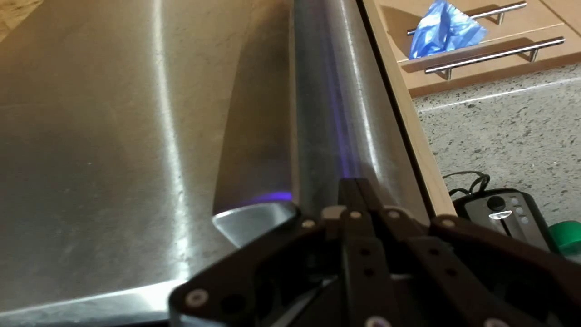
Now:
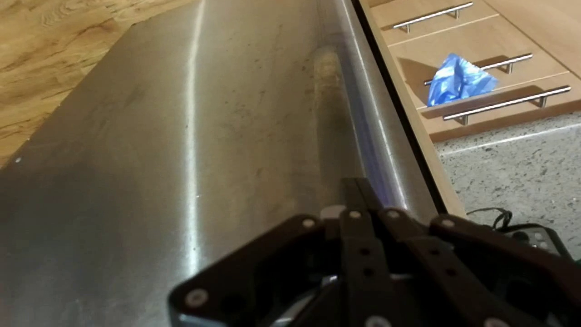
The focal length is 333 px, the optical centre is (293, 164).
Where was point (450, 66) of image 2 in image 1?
[436, 13]
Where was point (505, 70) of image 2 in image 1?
[496, 20]
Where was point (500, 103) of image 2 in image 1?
[487, 55]
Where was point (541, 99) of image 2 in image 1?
[532, 51]
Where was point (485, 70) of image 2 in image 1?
[474, 19]
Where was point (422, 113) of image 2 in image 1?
[402, 67]
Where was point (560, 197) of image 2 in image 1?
[541, 160]
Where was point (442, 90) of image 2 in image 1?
[426, 41]
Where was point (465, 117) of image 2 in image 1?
[449, 70]
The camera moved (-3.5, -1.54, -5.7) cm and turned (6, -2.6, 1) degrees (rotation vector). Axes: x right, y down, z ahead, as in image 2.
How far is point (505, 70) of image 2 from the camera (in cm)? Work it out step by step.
Same point in image 1: (496, 20)
Lens distortion: small
With the camera's turn undone = (496, 20) rotated by (-6, 2.6, -1) degrees = (506, 53)
Disparity in y = 53 - 70 = -17 px
Pixels from centre = 53 - 164 = -111 px
Depth = (focal length * move down - pixels from centre * move ahead) / disparity = (333 * (-1.54) - (-111) * (-5.7)) / (-17) = (-512.82 - 632.7) / (-17) = -1145.52 / (-17) = 67.4 cm
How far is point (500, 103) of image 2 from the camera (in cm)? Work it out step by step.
Same point in image 1: (487, 55)
Lens distortion: small
With the camera's turn undone = (487, 55) rotated by (-6, 2.6, -1) degrees = (500, 87)
Disparity in y = 87 - 103 = -16 px
Pixels from centre = 87 - 164 = -77 px
Depth = (focal length * move down - pixels from centre * move ahead) / disparity = (333 * (-1.54) - (-77) * (-5.7)) / (-16) = (-512.82 - 438.9) / (-16) = -951.72 / (-16) = 59.5 cm
